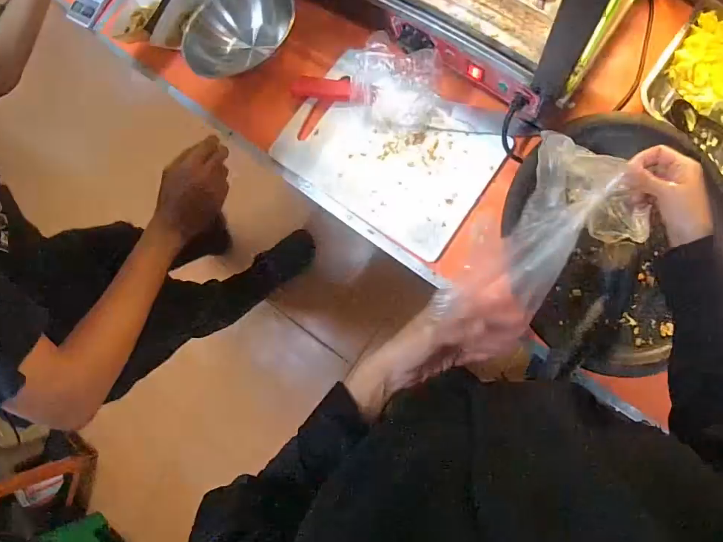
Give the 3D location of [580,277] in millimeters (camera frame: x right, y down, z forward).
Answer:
(282, 9, 542)

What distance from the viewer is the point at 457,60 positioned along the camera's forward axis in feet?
1.803

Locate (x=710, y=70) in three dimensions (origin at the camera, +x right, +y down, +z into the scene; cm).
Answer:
(52.8, -31.8, 50.1)

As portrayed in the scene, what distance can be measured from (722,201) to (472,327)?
41.1 centimetres

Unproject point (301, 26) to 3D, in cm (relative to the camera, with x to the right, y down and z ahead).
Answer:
(-11.4, -39.7, 66.9)

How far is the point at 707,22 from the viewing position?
1.651 feet

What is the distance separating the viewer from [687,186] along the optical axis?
0.317 m

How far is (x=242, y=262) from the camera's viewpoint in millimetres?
1543

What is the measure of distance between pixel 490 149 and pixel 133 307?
1.695 ft

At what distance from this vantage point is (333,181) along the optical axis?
63.4cm

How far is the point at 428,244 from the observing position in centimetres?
60.2

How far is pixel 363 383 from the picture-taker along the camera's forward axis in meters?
0.438

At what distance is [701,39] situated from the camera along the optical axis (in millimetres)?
501

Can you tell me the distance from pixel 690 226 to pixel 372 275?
3.622 feet

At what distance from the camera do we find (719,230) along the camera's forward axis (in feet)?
1.557
